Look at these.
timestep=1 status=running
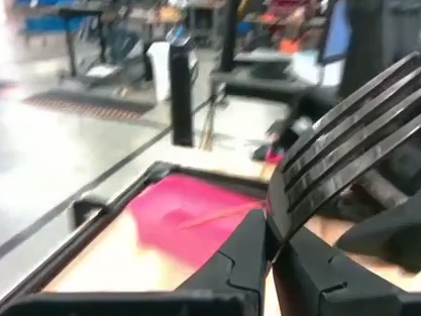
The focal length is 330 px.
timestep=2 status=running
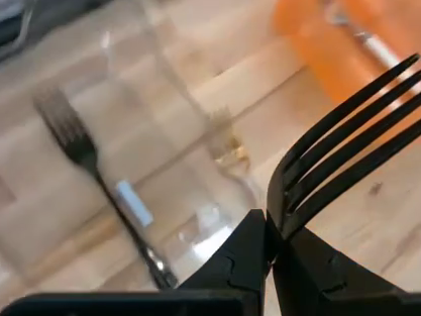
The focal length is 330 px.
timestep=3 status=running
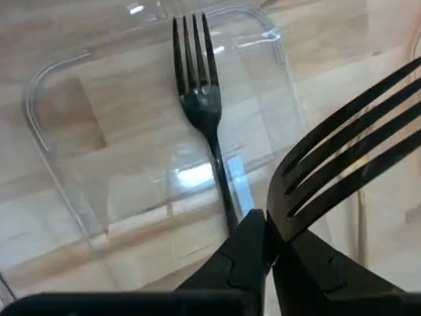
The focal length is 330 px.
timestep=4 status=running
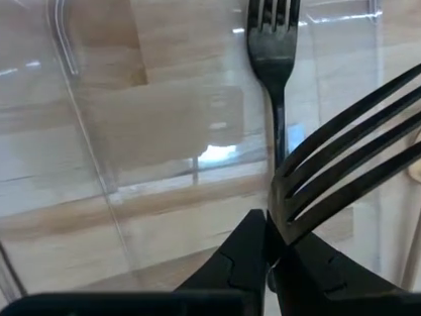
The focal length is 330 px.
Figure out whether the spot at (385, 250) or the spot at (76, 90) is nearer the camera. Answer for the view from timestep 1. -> spot at (385, 250)
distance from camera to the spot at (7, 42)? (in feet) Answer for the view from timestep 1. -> 18.8
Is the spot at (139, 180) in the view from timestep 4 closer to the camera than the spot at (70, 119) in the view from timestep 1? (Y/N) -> Y
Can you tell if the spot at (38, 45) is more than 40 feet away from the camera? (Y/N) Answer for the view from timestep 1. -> N
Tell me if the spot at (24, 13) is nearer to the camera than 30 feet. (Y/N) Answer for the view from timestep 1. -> Y
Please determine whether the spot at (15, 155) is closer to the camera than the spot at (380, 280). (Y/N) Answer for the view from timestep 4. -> N
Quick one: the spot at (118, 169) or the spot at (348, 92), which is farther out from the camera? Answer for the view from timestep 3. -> spot at (348, 92)
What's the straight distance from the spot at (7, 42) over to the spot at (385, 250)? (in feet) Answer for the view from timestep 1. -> 22.4
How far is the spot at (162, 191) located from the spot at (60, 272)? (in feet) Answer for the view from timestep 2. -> 0.3
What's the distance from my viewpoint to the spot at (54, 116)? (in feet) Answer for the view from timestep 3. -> 0.6
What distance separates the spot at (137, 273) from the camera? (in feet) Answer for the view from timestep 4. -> 0.6
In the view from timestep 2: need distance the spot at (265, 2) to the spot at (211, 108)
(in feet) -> 0.4
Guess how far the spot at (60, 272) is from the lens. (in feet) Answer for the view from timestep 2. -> 0.8
